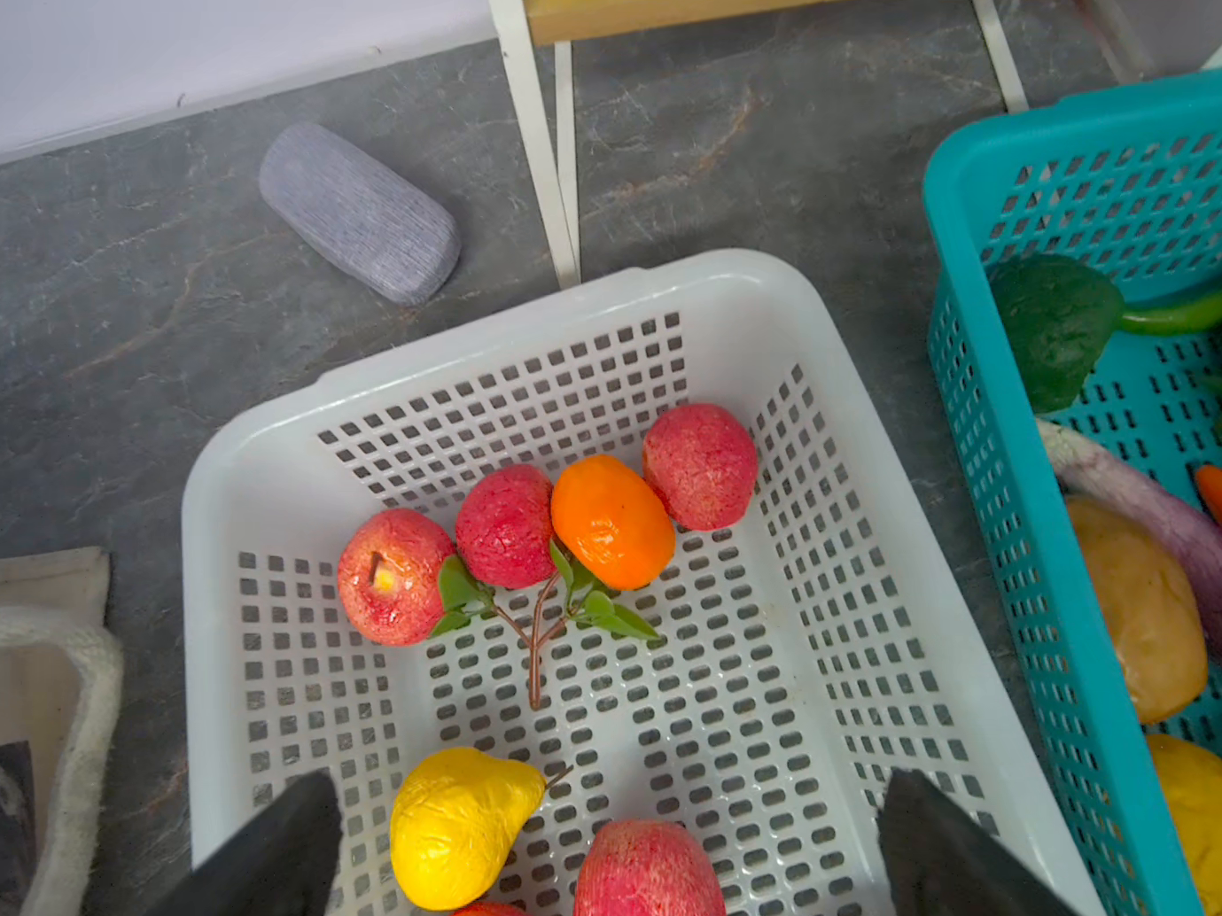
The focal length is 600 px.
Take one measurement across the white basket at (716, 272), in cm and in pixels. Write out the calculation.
Physical size ~ 26.5 cm
Opposite edges: (191, 836), (952, 575)
Apparent size = sqrt((952 - 191)**2 + (836 - 575)**2) = 805 px
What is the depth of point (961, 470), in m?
0.311
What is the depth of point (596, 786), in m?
0.281
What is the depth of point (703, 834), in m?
0.270
